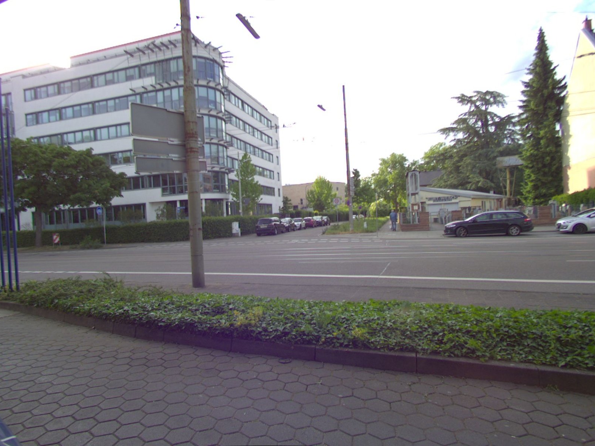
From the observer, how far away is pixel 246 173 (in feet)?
138

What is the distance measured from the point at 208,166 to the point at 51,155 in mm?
26719

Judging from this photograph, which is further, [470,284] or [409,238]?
[409,238]

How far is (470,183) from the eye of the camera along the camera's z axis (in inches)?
3029

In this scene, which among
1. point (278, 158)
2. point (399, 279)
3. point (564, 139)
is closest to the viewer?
point (399, 279)

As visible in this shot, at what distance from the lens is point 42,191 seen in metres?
29.5

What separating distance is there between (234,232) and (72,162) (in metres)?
14.4

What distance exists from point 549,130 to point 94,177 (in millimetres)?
45137

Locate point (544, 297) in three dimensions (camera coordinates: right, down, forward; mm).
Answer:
(4316, 1276, 6848)

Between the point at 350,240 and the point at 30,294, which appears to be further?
the point at 350,240

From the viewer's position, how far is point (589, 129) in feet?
109

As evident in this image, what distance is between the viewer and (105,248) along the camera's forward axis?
29991 millimetres

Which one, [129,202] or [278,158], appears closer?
[129,202]

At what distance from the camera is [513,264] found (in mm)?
11185

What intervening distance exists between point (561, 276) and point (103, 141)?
46.0 metres

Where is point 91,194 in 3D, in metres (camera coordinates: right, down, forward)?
(-17.16, -2.34, 29.74)

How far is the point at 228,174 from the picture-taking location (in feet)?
144

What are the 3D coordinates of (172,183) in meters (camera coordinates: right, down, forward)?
(-16.15, -4.94, 46.79)

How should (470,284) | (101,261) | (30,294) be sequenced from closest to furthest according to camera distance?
(30,294) < (470,284) < (101,261)

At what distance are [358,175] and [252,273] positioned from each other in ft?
96.7

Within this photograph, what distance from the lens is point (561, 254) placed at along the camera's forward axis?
12745mm

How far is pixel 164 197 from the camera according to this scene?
134 feet

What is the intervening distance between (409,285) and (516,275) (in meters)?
2.91
